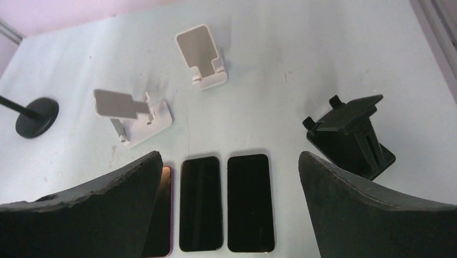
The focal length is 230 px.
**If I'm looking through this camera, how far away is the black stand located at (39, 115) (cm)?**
56.3 centimetres

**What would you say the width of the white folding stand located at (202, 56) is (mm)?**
64 millimetres

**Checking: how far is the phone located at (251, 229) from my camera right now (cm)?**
33.7 centimetres

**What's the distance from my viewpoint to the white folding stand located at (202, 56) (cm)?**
43.7 centimetres

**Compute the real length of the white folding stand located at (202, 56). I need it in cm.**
11.5 centimetres

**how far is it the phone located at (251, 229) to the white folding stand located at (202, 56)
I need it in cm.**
31.2 centimetres

